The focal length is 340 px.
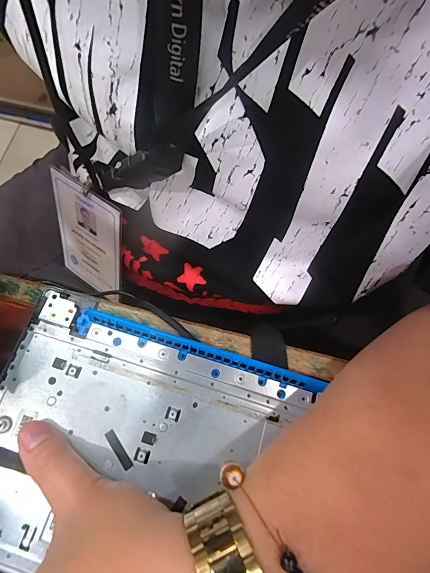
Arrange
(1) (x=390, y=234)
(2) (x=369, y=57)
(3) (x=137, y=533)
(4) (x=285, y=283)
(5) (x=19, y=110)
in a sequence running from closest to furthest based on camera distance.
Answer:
(3) (x=137, y=533) → (2) (x=369, y=57) → (1) (x=390, y=234) → (4) (x=285, y=283) → (5) (x=19, y=110)

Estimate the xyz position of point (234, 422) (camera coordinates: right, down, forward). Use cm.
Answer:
(1.2, 8.6, 21.8)

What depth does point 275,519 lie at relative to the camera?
0.412 ft

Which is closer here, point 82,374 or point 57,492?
point 57,492

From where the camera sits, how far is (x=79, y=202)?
334mm

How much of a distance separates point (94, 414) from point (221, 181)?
17.7 centimetres

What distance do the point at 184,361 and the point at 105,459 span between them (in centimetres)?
7.5

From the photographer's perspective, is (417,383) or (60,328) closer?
(417,383)

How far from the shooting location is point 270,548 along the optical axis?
0.396 ft

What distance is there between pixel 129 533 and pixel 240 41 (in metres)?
0.24

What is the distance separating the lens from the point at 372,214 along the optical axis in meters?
0.21

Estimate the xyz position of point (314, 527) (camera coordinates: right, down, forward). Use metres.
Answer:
(0.036, 0.087, 0.123)

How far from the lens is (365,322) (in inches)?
14.91

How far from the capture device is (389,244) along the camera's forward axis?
0.21 meters

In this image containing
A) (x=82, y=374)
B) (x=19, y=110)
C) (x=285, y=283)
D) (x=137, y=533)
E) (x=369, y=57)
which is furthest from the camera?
(x=19, y=110)

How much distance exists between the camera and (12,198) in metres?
0.43

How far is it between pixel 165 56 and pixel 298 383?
0.21 meters

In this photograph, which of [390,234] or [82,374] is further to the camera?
[82,374]

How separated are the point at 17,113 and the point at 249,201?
1.28m

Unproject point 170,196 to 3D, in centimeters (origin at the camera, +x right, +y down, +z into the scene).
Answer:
(-3.6, -7.3, 27.8)

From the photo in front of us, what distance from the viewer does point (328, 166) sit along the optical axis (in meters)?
0.20

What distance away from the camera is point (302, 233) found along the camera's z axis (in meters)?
0.27

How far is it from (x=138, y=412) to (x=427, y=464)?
0.16 metres
